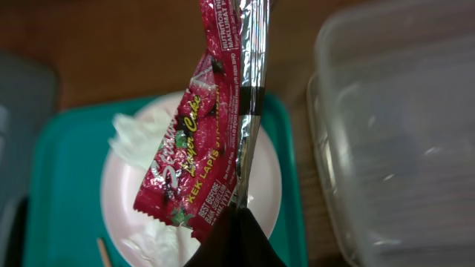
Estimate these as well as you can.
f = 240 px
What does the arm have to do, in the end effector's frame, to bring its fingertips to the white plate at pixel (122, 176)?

12.5 cm left, 8.3 cm down and 14.7 cm forward

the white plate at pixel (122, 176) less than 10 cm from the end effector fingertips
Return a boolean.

false

